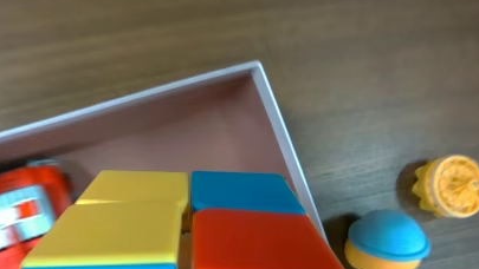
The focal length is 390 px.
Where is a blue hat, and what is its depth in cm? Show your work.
Pixel: (386, 234)
Edge pixels: (389, 210), (389, 260)
Span in pixels = 260 - 210 = 50 px
Physical span ≈ 3.7 cm
Distance = focal length × physical span / span in pixels = 390 × 3.7 / 50 = 28.9 cm
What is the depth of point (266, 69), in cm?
31.9
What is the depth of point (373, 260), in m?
0.272
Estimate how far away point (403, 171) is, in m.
0.328
